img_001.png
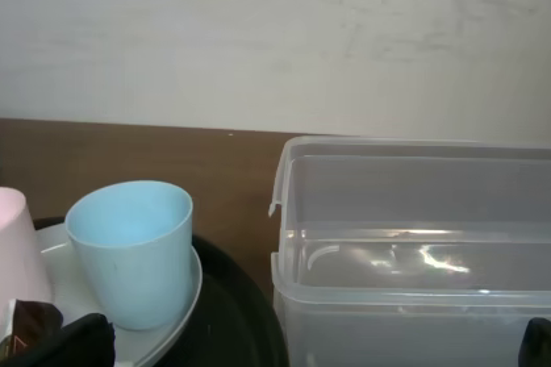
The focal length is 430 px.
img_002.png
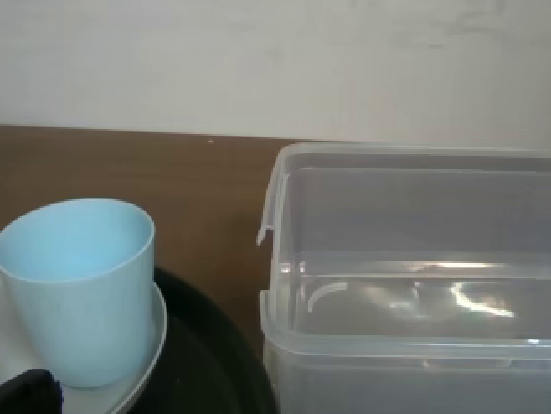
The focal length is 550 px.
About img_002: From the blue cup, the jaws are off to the right as seen in the photo.
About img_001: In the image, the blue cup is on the left.
